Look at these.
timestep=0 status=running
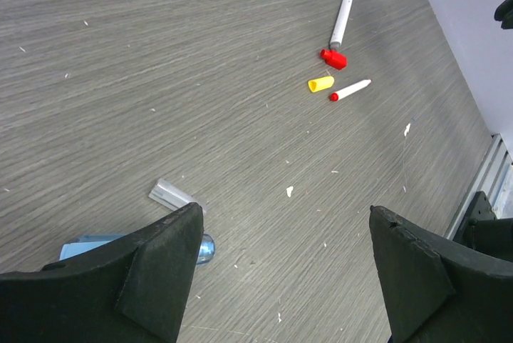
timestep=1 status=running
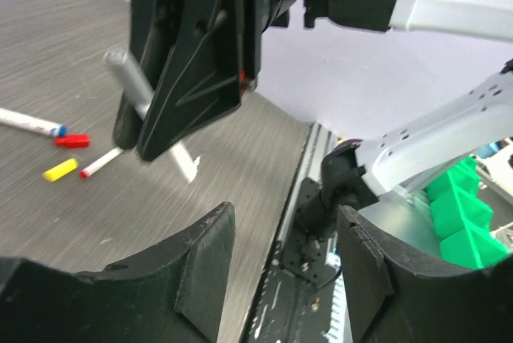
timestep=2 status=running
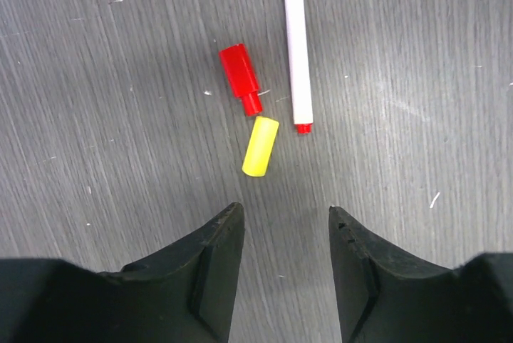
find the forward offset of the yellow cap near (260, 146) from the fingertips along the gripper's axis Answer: 0.031 meters
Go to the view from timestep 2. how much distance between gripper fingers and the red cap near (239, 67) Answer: 0.072 meters
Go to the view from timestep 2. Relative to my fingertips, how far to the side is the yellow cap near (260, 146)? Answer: left: 0.013 meters
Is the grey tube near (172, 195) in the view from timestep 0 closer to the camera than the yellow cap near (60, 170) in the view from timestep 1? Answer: yes
